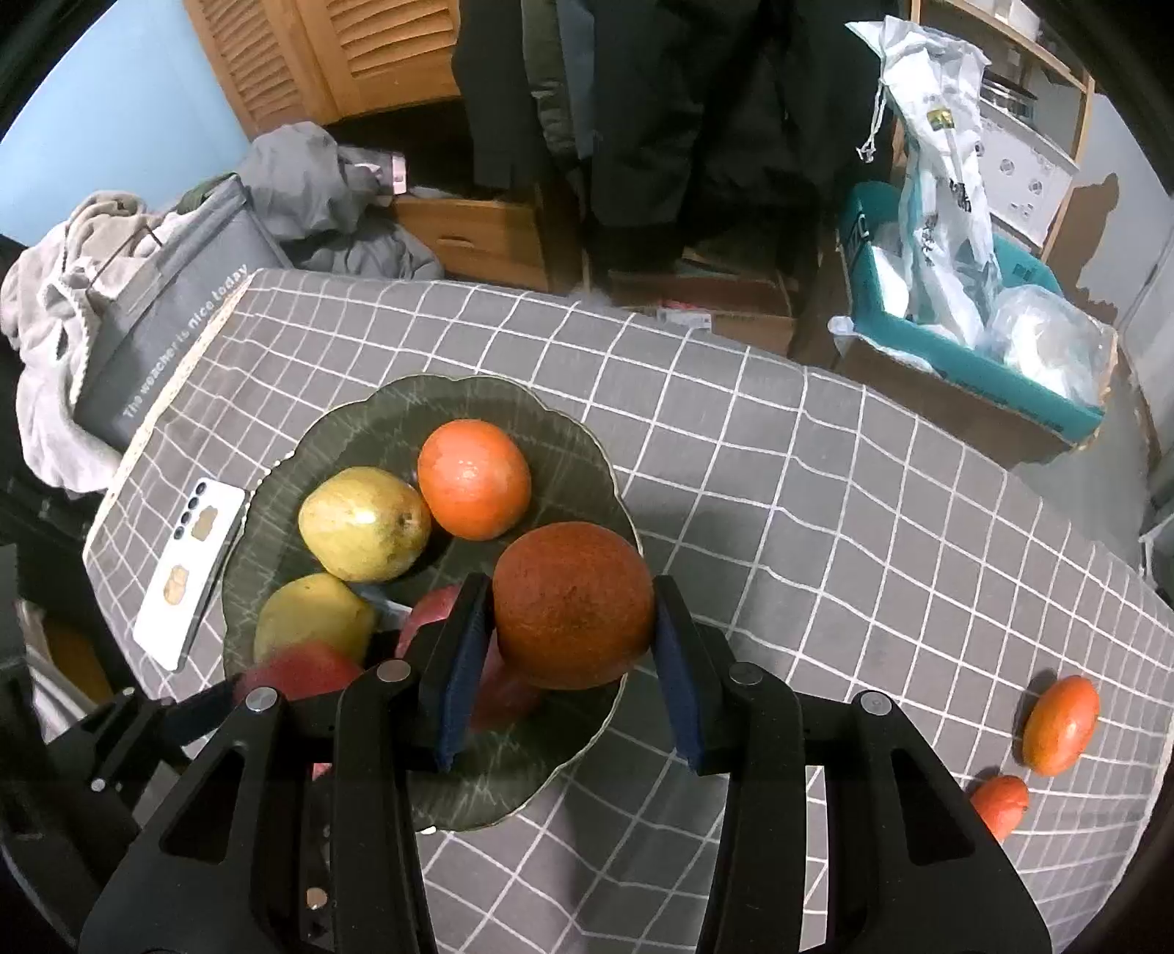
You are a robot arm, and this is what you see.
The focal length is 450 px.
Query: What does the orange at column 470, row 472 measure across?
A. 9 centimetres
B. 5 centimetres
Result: B.
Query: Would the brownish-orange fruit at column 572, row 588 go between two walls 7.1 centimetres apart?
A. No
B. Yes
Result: B.
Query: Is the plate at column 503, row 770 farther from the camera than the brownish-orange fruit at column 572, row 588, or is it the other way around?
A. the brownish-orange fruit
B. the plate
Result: B.
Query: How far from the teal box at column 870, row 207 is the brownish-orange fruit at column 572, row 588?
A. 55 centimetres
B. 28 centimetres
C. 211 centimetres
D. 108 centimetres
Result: A.
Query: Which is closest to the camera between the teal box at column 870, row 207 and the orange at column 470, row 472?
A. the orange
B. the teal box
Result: A.
